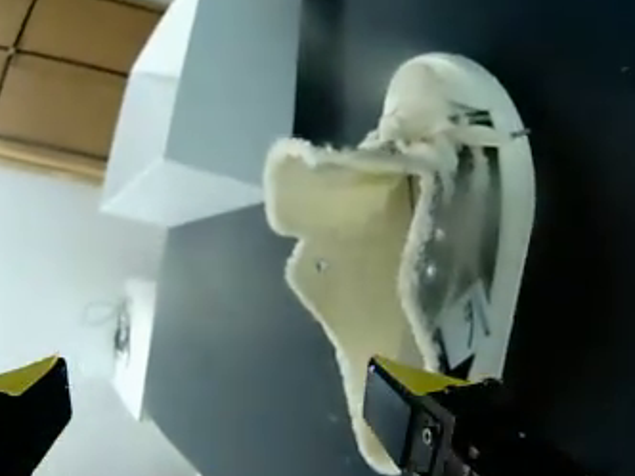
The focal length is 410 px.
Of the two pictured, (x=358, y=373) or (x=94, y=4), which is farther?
(x=94, y=4)

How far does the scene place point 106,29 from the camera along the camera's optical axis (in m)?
1.268

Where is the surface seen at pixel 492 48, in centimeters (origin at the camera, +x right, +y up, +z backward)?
(13.6, 13.2, -25.3)

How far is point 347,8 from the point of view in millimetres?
400

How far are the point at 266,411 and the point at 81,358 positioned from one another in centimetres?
129.7

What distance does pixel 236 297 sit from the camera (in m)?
0.482

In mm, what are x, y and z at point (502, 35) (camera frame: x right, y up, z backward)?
(143, 140, -247)

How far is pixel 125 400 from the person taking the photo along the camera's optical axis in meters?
1.221

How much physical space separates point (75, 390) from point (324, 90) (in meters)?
1.500

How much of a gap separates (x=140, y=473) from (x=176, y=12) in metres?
1.762

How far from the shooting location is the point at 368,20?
369 millimetres

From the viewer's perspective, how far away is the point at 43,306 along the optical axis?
48.42 inches

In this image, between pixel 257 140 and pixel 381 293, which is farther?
pixel 257 140

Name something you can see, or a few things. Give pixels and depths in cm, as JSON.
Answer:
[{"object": "shoe", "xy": [431, 238], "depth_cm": 17.4}]

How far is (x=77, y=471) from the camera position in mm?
1271

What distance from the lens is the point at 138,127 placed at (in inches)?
26.45

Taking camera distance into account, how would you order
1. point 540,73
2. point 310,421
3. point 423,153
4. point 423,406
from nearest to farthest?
point 423,406
point 423,153
point 540,73
point 310,421

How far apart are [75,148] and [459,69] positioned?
1.370 metres
